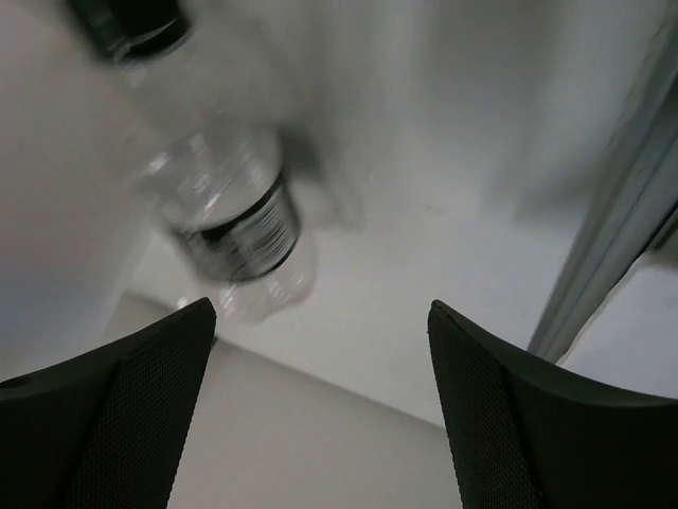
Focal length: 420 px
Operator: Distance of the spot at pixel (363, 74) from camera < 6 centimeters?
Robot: no
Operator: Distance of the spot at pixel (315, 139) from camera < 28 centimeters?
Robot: yes
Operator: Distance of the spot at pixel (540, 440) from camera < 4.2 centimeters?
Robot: no
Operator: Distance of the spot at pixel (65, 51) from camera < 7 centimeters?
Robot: no
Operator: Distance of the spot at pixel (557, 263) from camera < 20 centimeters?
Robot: yes
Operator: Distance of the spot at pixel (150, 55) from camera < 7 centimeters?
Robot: no
